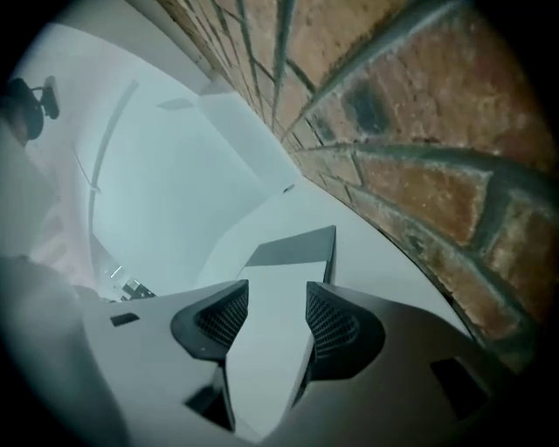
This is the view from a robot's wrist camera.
> Estimate the true distance between the surface at 369,167 and the white page at 279,270. I need it in cm.
20.9 cm
> closer one? the surface at 174,125 / the white page at 279,270
the white page at 279,270
> Of the surface at 204,198 and the surface at 383,276, which is a longer way from the camera?
the surface at 204,198
> is the surface at 253,240 more distant from the lens than the surface at 161,231
Answer yes or no.
no
> Which of the surface at 291,228 or the surface at 369,167 is the shorter distance from the camera?
the surface at 369,167
